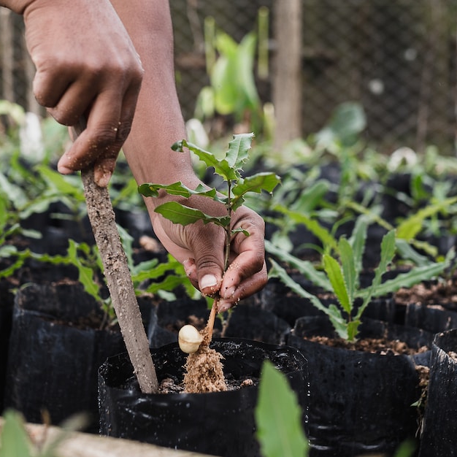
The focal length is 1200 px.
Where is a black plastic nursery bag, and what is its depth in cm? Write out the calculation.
Position in the image: (195, 410)
Endpoints: (101, 412), (304, 387)
Apparent size = √((304 - 101)² + (412 - 387)²) = 205 px
True size ≈ 15.0 cm
Distance from the camera = focal length × true size / apparent size = 1200 × 15.0 / 205 = 87.8 cm
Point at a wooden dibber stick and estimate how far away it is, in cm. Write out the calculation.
Position in the image: (119, 282)
Endpoints: (88, 169), (150, 391)
Apparent size = √((150 - 88)² + (391 - 169)²) = 230 px
True size ≈ 17.5 cm
Distance from the camera = focal length × true size / apparent size = 1200 × 17.5 / 230 = 91.3 cm
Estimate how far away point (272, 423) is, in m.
0.668
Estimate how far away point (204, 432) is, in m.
0.872
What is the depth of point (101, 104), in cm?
83.1
